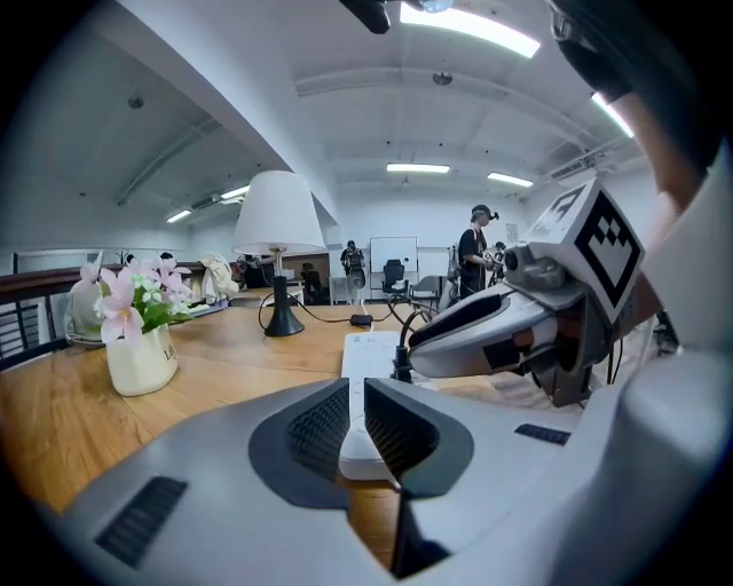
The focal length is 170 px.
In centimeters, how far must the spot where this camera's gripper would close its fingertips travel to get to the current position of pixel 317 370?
15.1

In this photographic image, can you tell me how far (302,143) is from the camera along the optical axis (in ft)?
6.221

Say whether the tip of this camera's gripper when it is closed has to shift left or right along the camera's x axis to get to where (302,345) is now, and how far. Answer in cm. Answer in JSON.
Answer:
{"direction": "left", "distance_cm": 12.5}

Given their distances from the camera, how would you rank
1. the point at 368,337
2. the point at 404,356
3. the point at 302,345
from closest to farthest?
the point at 404,356, the point at 368,337, the point at 302,345

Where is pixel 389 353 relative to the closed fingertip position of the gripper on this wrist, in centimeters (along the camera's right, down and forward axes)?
(2.7, 2.6, 10.9)

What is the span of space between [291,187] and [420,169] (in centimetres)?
350.6

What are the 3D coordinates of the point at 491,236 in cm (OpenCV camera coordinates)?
(350.4, -155.2, 395.8)

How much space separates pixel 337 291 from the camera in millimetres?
4155

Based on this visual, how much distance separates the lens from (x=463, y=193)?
3890mm

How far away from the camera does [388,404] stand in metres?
0.080

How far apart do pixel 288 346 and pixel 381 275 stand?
400.5 centimetres

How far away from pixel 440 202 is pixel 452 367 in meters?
4.977

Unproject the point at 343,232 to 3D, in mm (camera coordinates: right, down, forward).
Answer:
(-518, -1538, 4253)

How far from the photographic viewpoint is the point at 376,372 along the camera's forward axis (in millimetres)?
181

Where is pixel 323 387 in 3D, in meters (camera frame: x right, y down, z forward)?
(-0.023, 0.055, 0.092)

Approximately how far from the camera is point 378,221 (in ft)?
13.649

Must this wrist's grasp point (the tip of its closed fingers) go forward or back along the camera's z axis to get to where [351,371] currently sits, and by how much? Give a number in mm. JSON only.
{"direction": "forward", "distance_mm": 76}

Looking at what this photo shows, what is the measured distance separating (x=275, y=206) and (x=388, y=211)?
435.5 centimetres

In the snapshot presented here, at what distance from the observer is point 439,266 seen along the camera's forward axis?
420.2 centimetres

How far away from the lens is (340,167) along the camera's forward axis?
3409 mm

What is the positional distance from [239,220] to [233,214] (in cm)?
522.2

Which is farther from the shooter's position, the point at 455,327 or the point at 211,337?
the point at 211,337

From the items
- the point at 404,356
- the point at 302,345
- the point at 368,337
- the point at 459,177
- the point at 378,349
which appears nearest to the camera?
the point at 404,356

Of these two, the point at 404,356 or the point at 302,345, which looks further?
the point at 302,345

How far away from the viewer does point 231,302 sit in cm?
108.4

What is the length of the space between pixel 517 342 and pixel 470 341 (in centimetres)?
2.9

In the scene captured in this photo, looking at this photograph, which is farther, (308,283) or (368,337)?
(308,283)
